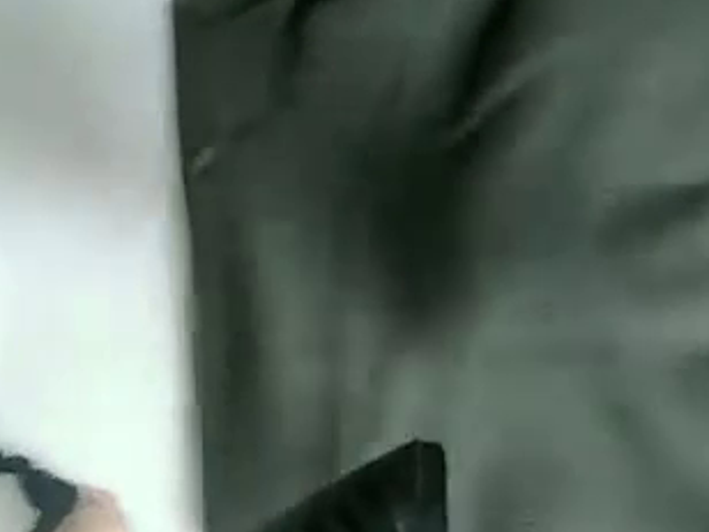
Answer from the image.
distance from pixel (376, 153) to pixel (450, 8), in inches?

0.9 inches.

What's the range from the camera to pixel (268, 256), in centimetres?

16.2 centimetres.

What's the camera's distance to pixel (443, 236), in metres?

0.157 metres.

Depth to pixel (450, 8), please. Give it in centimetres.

14.4 centimetres.

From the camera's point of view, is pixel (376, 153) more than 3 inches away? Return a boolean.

True

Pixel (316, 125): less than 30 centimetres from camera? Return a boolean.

True

